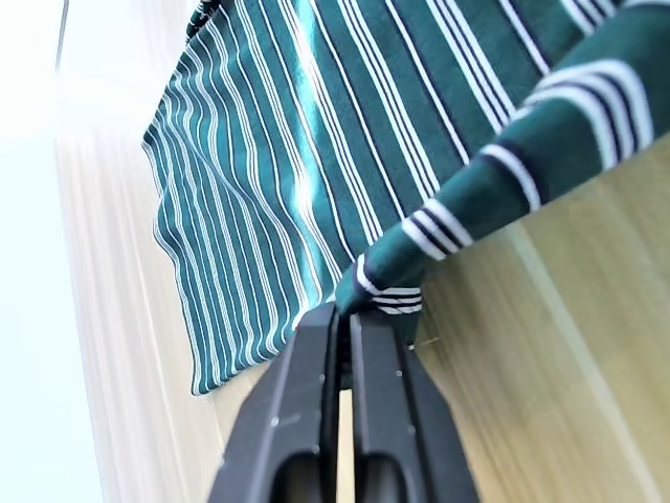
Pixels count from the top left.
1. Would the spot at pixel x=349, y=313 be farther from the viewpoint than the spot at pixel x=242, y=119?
no
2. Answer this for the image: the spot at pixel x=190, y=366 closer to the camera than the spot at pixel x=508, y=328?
no
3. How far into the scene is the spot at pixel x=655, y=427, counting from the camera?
90 mm
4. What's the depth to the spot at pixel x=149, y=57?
323 mm
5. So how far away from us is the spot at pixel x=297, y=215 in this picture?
164 mm
